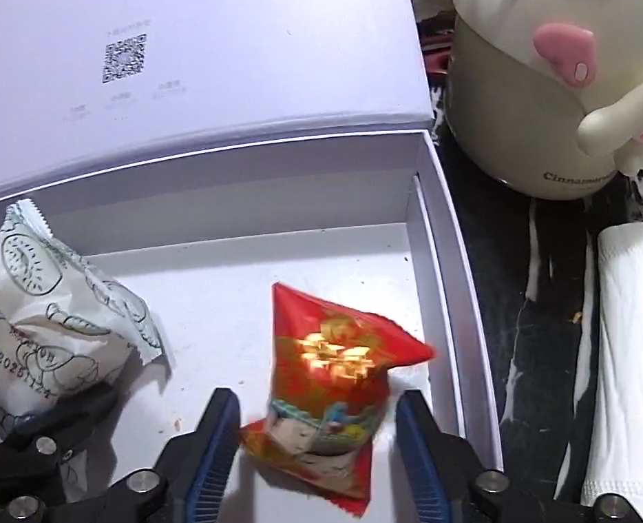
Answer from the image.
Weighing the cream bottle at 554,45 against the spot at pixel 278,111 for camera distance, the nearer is the cream bottle at 554,45.
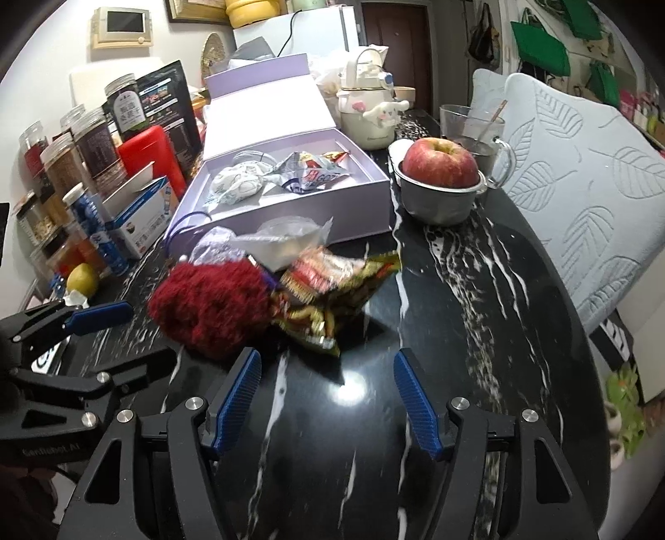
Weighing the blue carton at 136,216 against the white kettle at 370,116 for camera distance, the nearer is the blue carton.
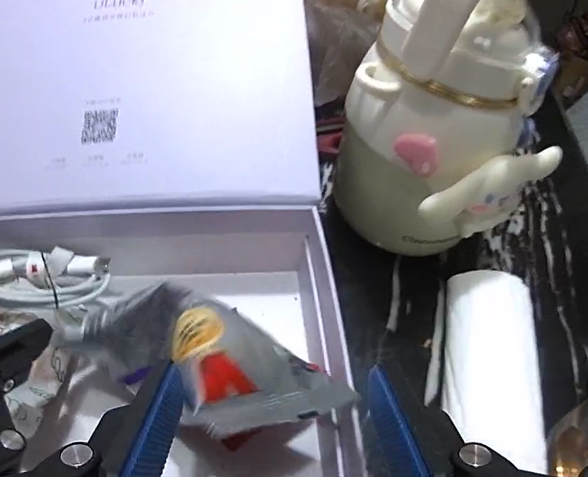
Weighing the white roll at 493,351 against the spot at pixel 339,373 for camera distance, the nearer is the spot at pixel 339,373.
